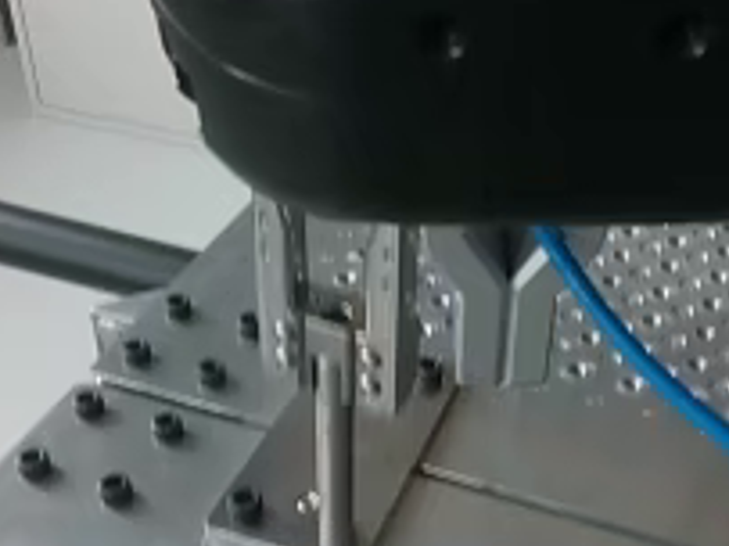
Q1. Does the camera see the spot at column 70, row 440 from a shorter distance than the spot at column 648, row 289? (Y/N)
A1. Y

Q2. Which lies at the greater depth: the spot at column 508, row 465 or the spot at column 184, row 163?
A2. the spot at column 184, row 163

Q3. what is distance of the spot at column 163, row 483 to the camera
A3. roughly 34.8 centimeters

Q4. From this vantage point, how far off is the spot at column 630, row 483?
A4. roughly 34.8 centimeters

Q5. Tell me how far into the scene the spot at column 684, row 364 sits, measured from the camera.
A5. roughly 39.7 centimeters

